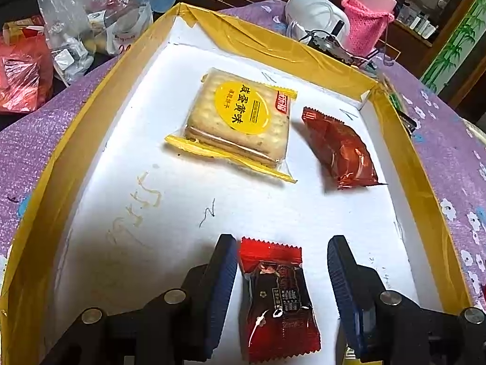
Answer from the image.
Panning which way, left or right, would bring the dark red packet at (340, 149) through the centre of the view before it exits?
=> right
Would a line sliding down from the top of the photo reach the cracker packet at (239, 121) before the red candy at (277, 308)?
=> yes
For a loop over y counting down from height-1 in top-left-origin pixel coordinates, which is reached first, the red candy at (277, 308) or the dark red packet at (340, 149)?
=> the red candy
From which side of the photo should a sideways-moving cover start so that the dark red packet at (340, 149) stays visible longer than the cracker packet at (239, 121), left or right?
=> left
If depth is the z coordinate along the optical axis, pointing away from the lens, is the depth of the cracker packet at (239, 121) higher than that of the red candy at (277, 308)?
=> yes
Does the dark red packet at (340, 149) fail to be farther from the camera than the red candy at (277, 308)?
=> no
